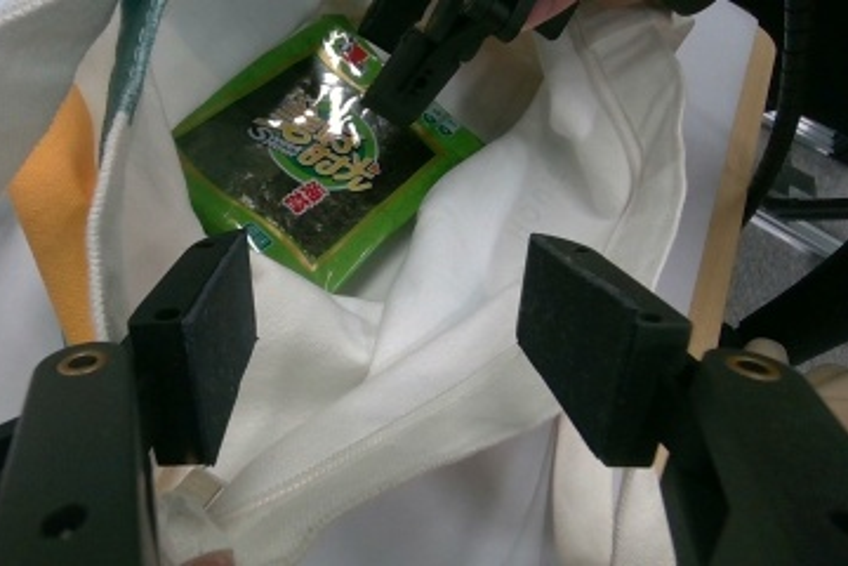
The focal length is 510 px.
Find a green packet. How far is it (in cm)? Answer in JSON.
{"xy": [307, 170], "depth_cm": 22.3}
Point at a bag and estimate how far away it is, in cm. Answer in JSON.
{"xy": [392, 383], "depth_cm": 15.0}
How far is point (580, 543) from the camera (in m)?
0.200
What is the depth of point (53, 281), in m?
0.133
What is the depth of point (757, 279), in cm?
118.6
